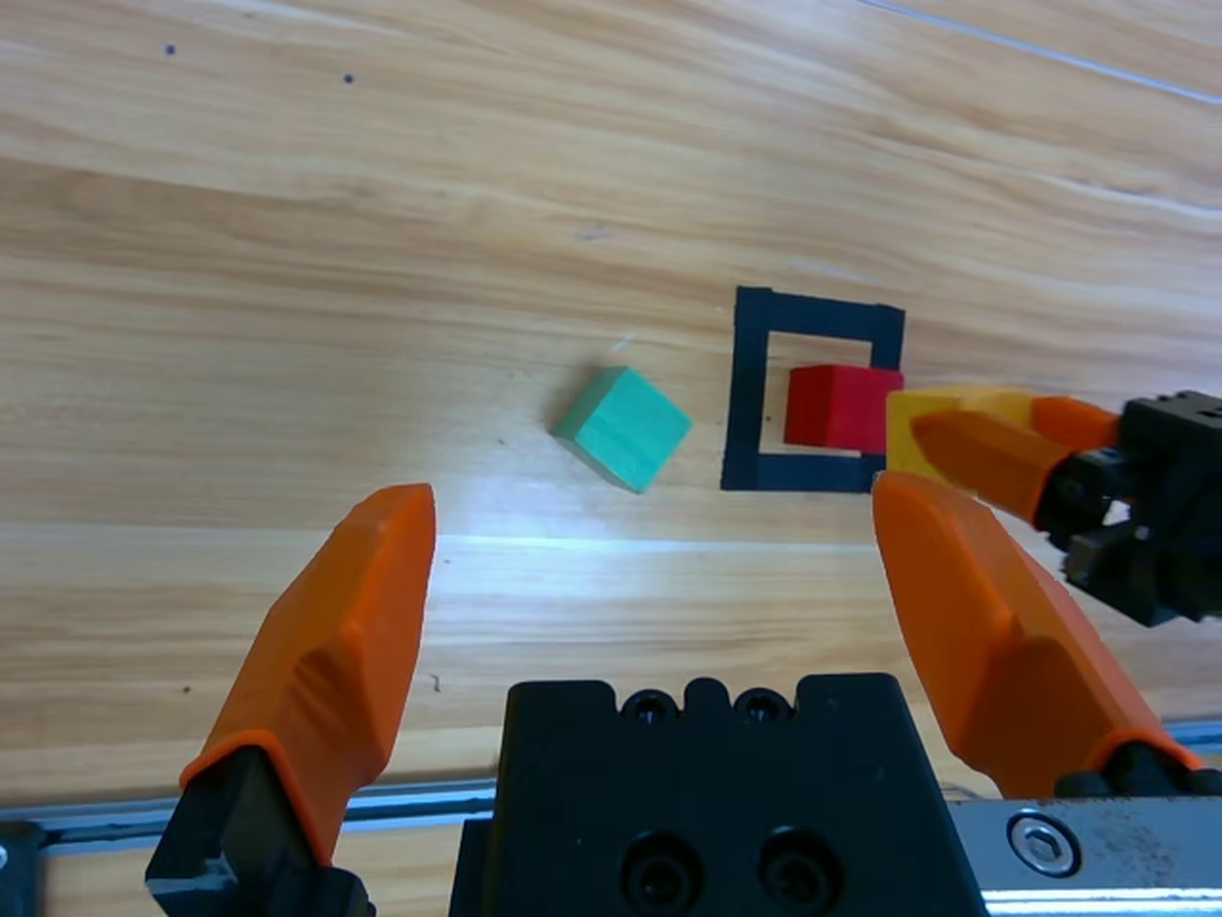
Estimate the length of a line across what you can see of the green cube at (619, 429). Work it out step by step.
Real span ≈ 4.4 cm
Edges: (593, 466), (653, 385)
Apparent span = √((653 - 593)² + (466 - 385)²) = 101 px
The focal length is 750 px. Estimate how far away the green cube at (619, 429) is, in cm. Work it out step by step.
Depth = focal length · real span / apparent span = 750 · 4.4 / 101 = 32.7 cm
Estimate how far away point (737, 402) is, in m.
0.383
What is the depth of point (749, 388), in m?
0.384
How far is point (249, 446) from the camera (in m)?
0.316
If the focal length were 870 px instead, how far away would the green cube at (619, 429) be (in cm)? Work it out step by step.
Depth = focal length · real span / apparent span = 870 · 4.4 / 101 = 37.9 cm
